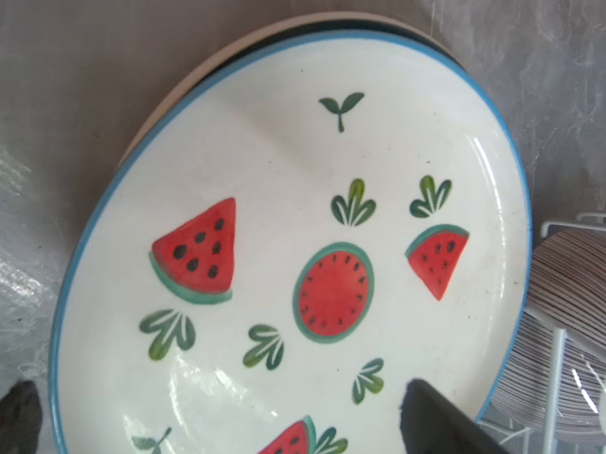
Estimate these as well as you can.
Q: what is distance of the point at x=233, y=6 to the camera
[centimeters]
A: around 14.3 centimeters
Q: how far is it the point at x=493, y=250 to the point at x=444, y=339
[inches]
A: around 1.8 inches
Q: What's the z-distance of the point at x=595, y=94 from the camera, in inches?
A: around 10.2 inches
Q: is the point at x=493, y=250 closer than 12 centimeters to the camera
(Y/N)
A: N
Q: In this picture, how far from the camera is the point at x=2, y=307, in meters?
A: around 0.133 meters
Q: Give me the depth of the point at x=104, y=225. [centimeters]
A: around 10.3 centimeters
